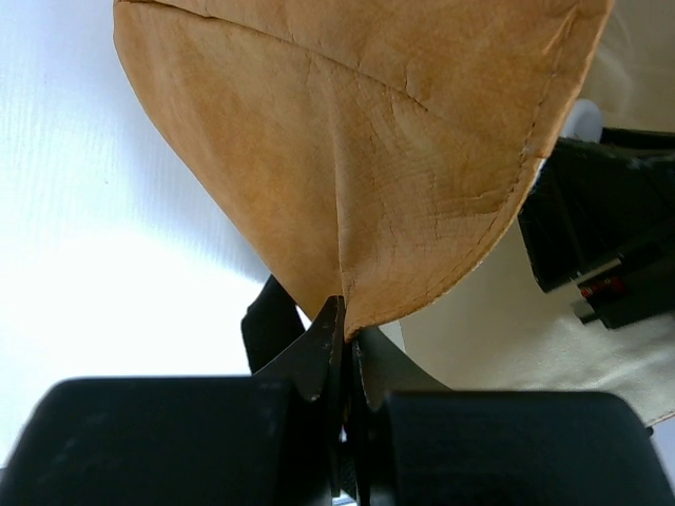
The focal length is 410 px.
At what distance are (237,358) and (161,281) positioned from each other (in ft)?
0.313

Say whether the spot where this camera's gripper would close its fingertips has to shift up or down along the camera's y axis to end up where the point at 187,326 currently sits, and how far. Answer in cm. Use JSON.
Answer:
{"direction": "down", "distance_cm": 3.9}

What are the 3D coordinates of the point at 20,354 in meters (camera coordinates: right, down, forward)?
(-0.224, 0.070, 0.283)

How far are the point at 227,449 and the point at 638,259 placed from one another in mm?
165

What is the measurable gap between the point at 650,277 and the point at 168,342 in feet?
1.028

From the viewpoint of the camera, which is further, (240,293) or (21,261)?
(240,293)

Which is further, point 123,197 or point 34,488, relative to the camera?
point 123,197

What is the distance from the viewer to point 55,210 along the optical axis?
26.8cm

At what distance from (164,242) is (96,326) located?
0.256 feet

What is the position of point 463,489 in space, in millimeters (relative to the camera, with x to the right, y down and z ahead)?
(9, 17, 30)

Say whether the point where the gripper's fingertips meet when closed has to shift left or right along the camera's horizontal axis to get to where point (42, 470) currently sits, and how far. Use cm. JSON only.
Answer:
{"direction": "left", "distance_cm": 2.4}

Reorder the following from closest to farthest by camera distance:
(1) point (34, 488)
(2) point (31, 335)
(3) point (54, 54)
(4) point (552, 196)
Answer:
(1) point (34, 488)
(4) point (552, 196)
(3) point (54, 54)
(2) point (31, 335)

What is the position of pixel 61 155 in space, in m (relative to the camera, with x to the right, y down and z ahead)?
(-0.180, -0.063, 0.261)

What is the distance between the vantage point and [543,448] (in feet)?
0.104

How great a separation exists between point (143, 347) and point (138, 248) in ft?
0.264

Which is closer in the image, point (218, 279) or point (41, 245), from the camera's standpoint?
point (41, 245)

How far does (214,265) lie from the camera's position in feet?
1.063

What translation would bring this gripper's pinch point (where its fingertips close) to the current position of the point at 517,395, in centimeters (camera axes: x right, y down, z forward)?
(1.4, -0.7, -11.5)

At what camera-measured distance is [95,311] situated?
0.296m

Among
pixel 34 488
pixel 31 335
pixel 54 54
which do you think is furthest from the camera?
pixel 31 335

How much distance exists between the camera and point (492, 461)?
3.1cm

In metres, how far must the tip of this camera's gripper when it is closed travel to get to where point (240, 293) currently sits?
0.209

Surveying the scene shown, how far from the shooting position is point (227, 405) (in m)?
0.034

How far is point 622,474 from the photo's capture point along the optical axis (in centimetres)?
3.0

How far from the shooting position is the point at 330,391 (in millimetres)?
76

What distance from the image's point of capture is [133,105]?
0.270m
